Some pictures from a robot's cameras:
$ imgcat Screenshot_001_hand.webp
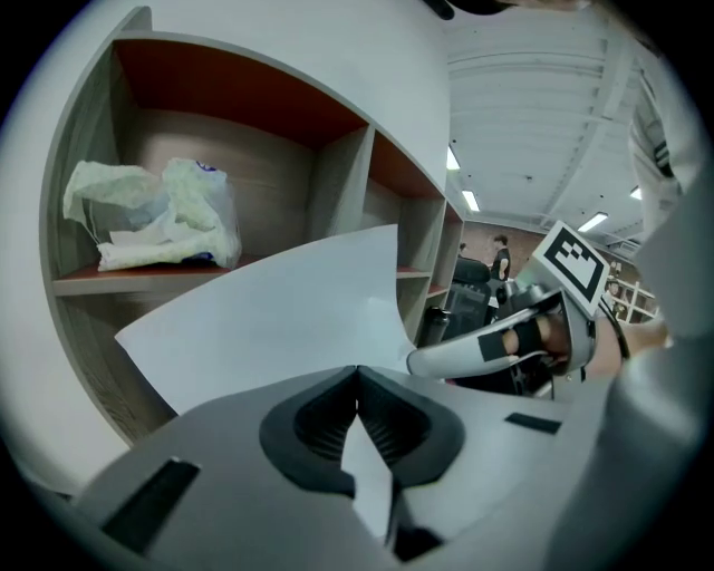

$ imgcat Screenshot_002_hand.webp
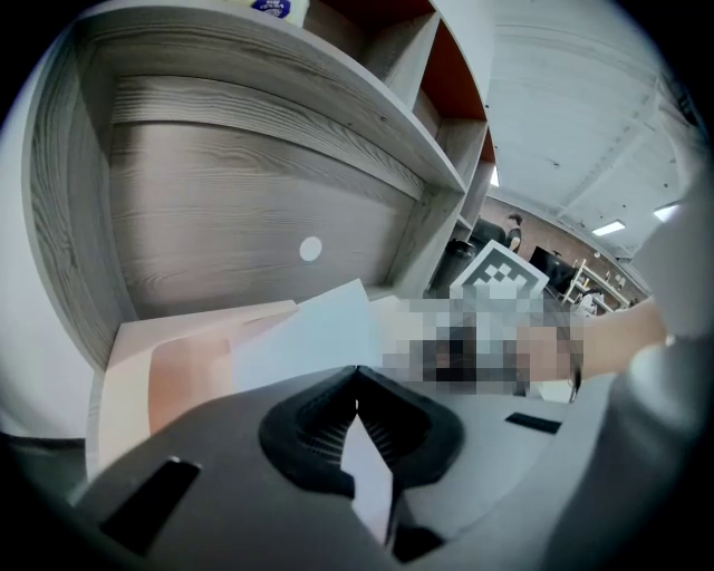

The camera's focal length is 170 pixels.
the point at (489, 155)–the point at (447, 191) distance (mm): 296
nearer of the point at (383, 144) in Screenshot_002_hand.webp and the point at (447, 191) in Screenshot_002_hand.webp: point at (383, 144) in Screenshot_002_hand.webp
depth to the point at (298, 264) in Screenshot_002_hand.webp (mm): 309
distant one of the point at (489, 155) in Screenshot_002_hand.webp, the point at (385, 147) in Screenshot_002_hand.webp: point at (489, 155) in Screenshot_002_hand.webp
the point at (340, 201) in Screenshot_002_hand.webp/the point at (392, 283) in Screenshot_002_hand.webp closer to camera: point at (340, 201) in Screenshot_002_hand.webp
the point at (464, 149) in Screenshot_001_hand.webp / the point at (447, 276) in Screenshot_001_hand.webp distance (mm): 2757
